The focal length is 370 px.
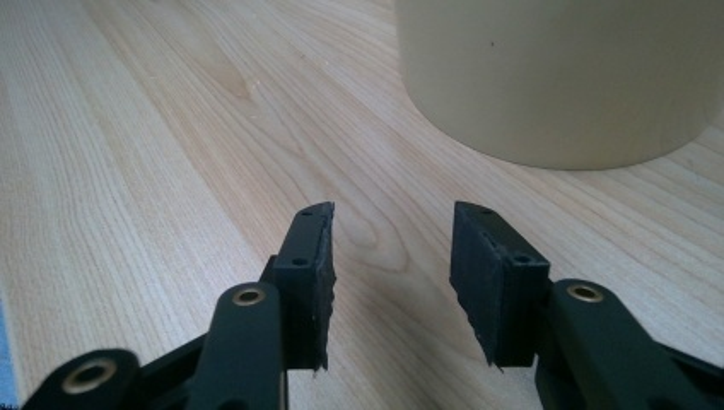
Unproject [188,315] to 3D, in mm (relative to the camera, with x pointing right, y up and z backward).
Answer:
(-57, -37, -122)

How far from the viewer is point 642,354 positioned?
0.164 feet

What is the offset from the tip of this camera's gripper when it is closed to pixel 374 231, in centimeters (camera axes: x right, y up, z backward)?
(-0.4, -0.3, -2.0)

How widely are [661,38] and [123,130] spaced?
21.2cm

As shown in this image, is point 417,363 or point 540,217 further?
point 540,217

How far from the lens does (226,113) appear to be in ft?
0.584

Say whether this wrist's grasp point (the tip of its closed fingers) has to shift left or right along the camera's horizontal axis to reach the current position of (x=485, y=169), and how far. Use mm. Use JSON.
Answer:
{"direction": "right", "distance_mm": 39}

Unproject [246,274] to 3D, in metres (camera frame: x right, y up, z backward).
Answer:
(-0.040, -0.024, -0.128)

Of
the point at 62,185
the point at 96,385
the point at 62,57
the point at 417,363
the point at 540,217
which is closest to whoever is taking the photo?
the point at 96,385

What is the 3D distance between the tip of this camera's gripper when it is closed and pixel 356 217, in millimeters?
26

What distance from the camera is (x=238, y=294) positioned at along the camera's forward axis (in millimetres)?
68

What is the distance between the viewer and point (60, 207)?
15.7 centimetres

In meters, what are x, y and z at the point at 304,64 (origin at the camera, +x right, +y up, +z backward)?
(-0.029, 0.073, -0.193)

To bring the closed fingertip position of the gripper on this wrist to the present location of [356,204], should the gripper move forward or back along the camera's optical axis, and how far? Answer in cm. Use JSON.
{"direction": "forward", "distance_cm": 2.7}

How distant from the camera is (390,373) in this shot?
4.15 inches

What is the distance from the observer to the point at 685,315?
0.105m

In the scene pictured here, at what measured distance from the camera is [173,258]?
136mm

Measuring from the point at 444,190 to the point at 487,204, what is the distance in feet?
0.052

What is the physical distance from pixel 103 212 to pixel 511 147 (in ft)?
0.539

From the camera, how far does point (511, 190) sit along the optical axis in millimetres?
135

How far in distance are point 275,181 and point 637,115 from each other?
5.03 inches

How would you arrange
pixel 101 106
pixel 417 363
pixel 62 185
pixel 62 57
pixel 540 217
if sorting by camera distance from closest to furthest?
pixel 417 363
pixel 540 217
pixel 62 185
pixel 101 106
pixel 62 57

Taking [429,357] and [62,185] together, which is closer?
[429,357]

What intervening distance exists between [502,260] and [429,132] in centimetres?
9.9

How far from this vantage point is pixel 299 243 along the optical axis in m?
0.078

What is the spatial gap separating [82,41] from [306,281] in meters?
0.265

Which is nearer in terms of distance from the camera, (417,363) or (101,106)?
(417,363)
